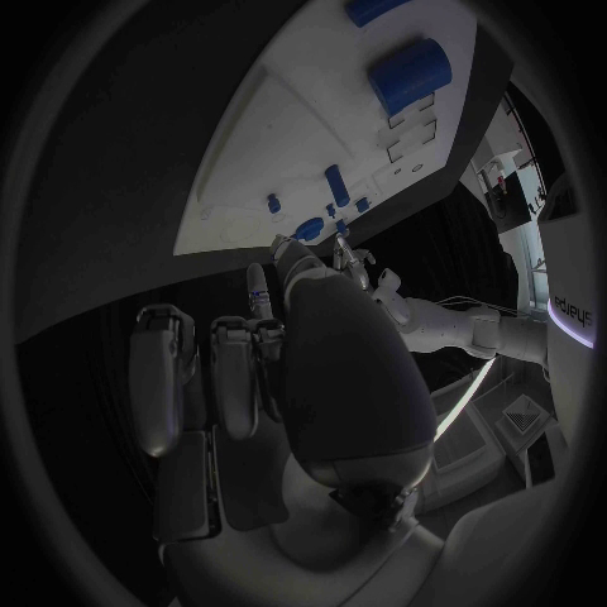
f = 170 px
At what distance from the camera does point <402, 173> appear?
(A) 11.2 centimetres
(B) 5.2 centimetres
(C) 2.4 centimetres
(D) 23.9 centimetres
D
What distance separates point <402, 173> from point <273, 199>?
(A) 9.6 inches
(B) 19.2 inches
A
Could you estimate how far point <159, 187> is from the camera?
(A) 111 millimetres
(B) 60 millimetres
A
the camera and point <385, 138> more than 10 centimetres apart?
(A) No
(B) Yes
B
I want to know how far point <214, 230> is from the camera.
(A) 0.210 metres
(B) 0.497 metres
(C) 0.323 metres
A
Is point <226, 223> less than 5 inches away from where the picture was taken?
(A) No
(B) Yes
A
